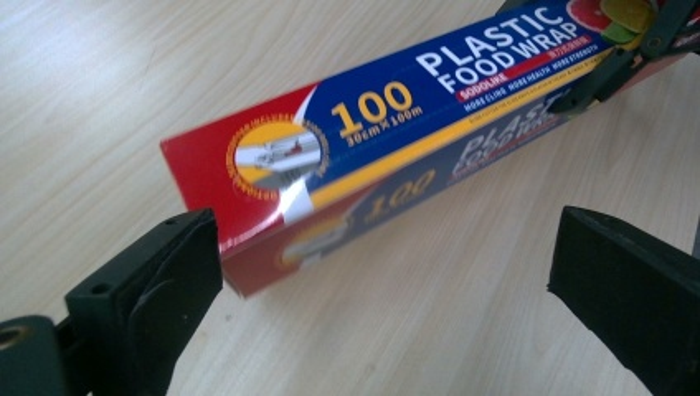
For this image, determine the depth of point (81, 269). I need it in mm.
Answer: Approximately 207 millimetres
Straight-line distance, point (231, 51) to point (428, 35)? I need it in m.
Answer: Approximately 0.167 metres
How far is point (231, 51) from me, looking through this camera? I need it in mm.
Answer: Approximately 285 millimetres
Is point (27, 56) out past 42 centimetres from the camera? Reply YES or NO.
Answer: NO
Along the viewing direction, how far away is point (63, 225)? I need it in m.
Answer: Approximately 0.217 metres
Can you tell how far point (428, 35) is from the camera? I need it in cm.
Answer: Approximately 31.2 centimetres
